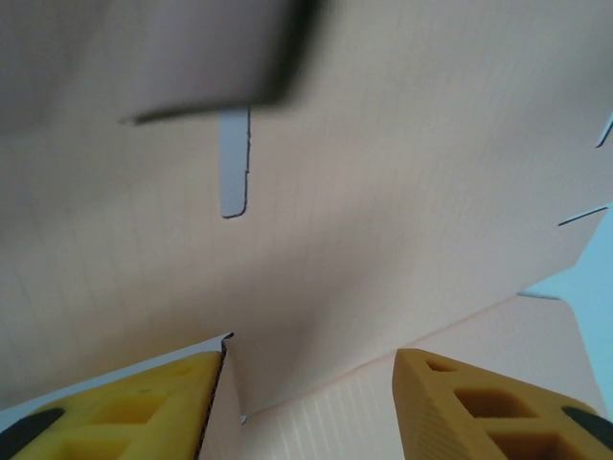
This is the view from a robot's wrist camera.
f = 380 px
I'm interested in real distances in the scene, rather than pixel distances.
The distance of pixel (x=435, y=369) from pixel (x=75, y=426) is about 7 centimetres.
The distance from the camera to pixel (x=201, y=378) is 8 centimetres.
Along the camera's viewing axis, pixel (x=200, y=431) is 7 centimetres out.
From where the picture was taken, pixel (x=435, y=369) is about 8 centimetres away.
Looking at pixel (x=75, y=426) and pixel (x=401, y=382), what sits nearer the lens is pixel (x=75, y=426).
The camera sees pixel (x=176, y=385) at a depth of 7 centimetres.
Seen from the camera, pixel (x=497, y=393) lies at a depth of 7 centimetres.
